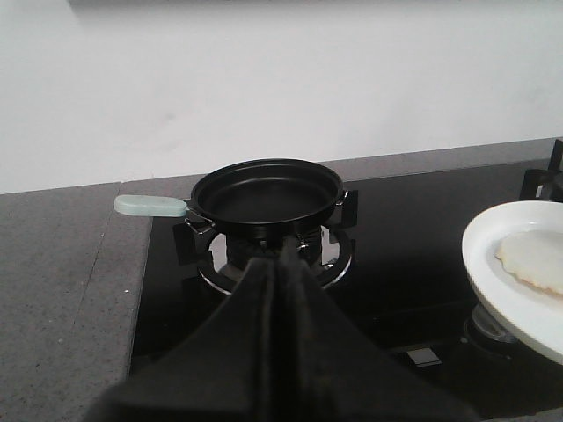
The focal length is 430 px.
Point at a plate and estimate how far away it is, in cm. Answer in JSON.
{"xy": [530, 312], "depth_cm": 30.5}
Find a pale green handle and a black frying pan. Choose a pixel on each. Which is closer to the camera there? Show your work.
Pale green handle: at (143, 206), depth ≈ 38.5 cm
Black frying pan: at (260, 198), depth ≈ 51.4 cm
Depths: 38.5 < 51.4
Closer to the camera: pale green handle
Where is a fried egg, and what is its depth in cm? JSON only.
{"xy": [530, 255], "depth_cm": 35.6}
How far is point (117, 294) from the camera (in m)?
0.46
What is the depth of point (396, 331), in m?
0.39
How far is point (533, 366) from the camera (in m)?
0.35
